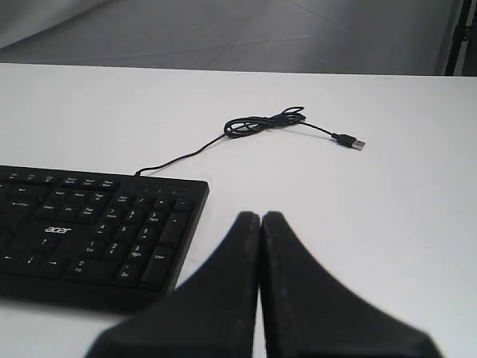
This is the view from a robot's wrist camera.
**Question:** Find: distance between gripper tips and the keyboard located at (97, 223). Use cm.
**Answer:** 27.1 centimeters

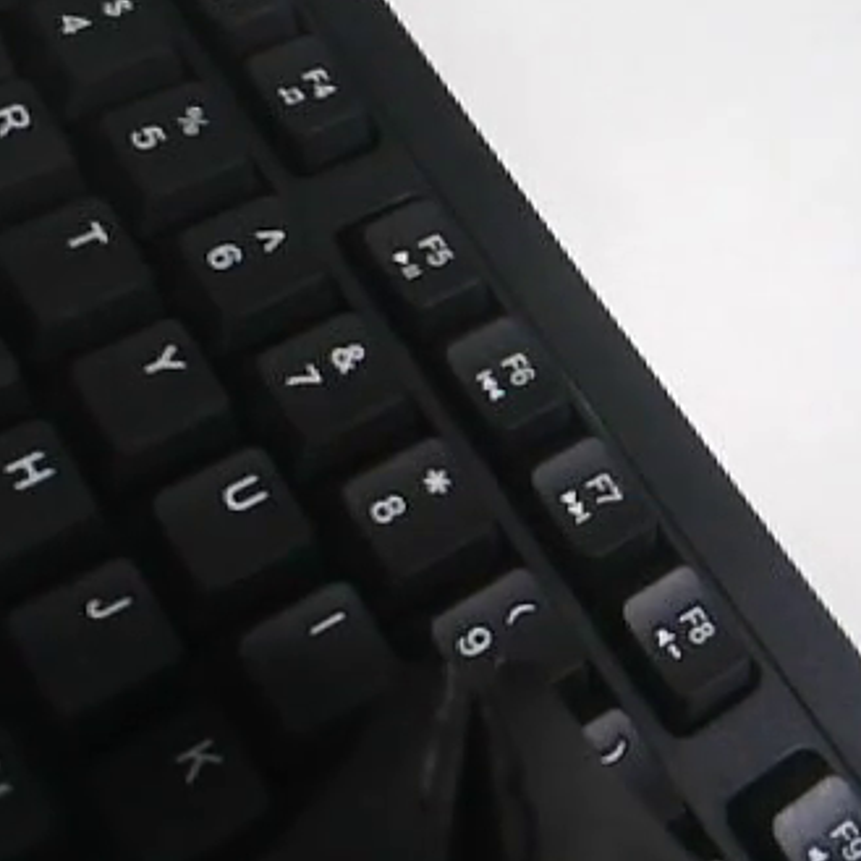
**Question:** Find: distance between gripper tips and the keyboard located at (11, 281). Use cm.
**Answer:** 8.3 centimeters

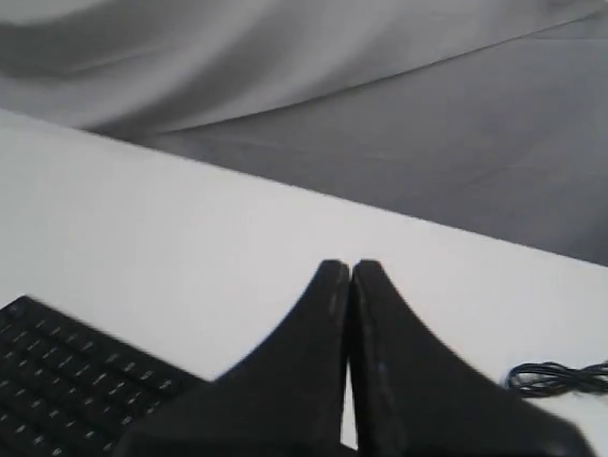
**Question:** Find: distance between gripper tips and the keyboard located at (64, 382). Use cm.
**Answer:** 38.3 centimeters

